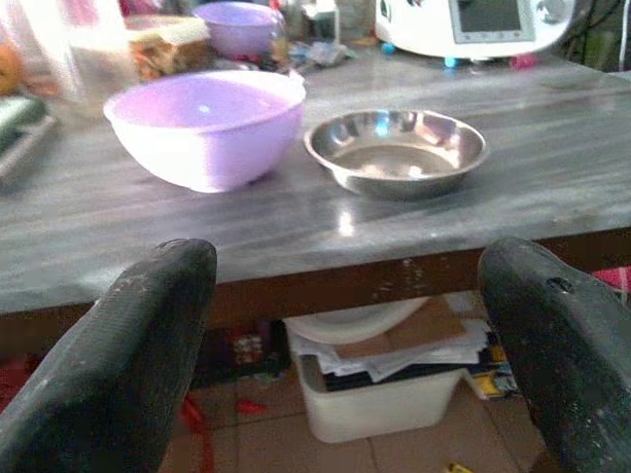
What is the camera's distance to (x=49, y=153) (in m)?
0.410

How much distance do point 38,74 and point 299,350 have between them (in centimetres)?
58.8

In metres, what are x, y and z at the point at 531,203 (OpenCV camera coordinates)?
(0.158, -0.025, 0.302)

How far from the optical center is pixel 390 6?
2.034 feet

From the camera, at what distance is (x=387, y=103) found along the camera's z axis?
497 millimetres

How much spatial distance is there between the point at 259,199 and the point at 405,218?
0.109 m

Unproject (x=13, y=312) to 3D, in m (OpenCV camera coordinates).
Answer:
(-0.183, 0.046, 0.255)

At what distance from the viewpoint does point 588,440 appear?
61mm

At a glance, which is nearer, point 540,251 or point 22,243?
point 540,251

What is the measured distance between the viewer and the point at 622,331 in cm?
6.1

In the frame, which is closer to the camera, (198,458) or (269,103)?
(269,103)

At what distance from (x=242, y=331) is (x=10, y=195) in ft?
2.192

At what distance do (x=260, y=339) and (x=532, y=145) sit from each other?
0.756 metres

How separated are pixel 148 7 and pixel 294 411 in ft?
2.841

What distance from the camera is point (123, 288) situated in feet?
0.231

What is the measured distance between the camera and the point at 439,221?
0.288m

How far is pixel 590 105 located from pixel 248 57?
477 mm

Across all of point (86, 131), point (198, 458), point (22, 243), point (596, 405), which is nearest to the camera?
point (596, 405)

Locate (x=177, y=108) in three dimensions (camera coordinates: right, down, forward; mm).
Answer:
(-116, -108, 353)

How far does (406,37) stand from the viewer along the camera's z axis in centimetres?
62.7

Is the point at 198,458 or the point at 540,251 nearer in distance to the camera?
the point at 540,251

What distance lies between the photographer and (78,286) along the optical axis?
0.254 metres

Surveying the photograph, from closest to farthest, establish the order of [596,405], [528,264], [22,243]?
[596,405], [528,264], [22,243]
